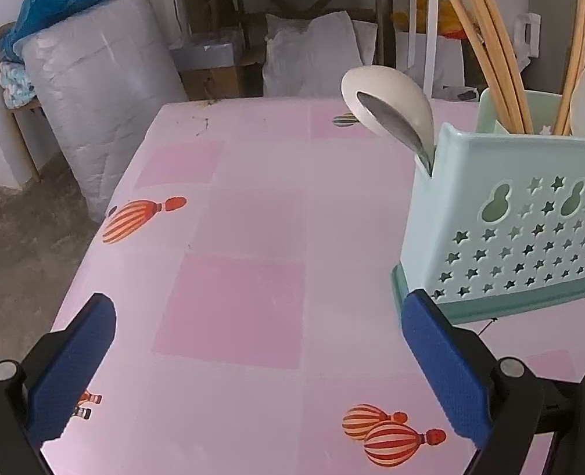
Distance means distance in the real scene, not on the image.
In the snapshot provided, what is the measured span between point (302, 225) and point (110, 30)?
35.32 inches

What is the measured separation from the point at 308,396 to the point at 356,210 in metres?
0.18

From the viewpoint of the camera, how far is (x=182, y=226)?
317mm

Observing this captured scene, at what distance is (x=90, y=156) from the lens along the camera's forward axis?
91.6 cm

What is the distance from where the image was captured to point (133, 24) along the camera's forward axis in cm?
82.3

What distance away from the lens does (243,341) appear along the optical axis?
231 millimetres

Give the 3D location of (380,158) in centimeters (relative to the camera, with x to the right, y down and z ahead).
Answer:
(9.9, -8.7, 38.6)

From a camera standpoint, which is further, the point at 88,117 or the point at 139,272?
the point at 88,117

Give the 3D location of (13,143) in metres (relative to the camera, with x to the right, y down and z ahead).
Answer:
(-1.193, -0.377, 1.149)

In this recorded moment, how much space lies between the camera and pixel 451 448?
0.546 ft

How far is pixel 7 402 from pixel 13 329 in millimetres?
1039

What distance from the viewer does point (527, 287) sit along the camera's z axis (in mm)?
215

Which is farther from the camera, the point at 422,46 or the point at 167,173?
the point at 422,46

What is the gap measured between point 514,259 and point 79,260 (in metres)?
1.10

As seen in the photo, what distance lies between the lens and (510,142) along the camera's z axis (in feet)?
0.46

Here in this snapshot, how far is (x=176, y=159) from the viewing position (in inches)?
15.97

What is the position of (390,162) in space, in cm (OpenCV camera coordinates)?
(11.0, -8.1, 38.1)

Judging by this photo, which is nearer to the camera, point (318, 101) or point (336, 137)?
point (336, 137)

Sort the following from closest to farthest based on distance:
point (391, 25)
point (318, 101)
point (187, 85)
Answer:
point (318, 101) → point (187, 85) → point (391, 25)

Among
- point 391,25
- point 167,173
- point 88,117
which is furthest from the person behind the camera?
point 391,25

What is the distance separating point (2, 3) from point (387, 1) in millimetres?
1848

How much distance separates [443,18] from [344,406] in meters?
2.17

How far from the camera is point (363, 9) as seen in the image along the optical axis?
156.9 centimetres
